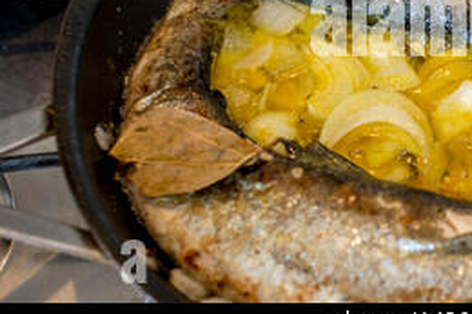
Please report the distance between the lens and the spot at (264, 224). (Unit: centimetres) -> around 44.6 cm
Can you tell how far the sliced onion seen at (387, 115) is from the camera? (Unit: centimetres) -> around 48.5 cm
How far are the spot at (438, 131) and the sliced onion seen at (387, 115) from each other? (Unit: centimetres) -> around 2.3 cm
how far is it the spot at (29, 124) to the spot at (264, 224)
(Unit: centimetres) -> around 9.6 cm
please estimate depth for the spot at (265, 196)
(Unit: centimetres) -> around 45.0 cm
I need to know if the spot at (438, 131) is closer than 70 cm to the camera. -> yes
